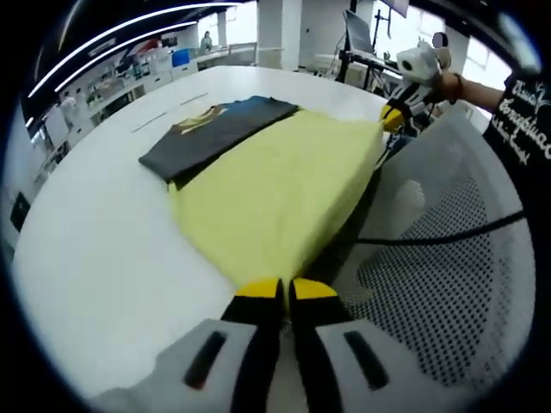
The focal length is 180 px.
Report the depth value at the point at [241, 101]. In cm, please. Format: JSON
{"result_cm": 41.2}
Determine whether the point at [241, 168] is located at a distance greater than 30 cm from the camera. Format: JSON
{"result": false}
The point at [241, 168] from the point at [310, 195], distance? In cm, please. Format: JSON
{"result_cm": 9.9}
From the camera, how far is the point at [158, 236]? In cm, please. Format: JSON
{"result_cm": 18.4}
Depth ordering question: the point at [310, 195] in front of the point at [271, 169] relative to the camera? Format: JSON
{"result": true}
